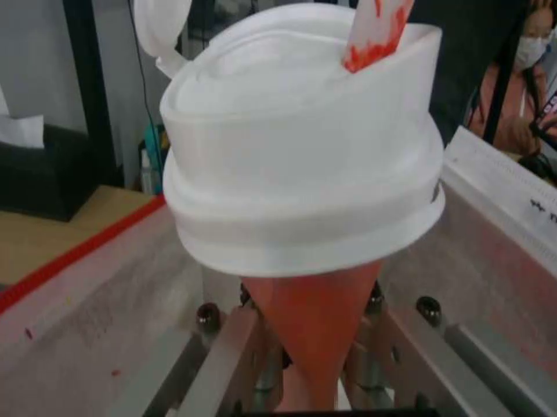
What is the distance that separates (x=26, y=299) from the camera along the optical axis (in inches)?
5.44

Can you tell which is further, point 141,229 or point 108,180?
point 108,180

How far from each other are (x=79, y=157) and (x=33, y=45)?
23.0 centimetres

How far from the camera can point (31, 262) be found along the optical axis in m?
0.51

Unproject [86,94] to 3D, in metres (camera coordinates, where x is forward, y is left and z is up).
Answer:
(0.675, 0.465, 0.209)

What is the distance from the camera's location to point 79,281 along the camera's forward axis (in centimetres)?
15.5

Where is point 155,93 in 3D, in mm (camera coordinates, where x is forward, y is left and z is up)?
(1004, 439, 312)

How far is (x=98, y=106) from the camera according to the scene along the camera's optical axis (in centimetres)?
69.4

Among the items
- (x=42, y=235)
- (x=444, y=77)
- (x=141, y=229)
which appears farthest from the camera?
(x=444, y=77)

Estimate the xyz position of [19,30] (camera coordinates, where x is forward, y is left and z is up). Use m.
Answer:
(0.586, 0.541, 0.281)

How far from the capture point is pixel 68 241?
554 millimetres

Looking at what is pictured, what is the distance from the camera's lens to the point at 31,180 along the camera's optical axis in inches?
21.07

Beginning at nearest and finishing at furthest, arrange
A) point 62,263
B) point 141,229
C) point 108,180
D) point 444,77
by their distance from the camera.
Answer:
point 62,263 → point 141,229 → point 444,77 → point 108,180

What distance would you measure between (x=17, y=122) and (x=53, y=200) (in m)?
0.15

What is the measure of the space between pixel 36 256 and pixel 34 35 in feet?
1.24

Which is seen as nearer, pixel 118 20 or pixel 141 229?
pixel 141 229

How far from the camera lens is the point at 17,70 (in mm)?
595

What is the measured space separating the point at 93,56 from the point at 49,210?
28.3 centimetres

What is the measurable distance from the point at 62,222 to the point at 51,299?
547 mm

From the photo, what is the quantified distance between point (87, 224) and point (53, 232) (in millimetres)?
58

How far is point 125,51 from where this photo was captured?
834mm

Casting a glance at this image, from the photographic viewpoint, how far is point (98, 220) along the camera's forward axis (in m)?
0.60
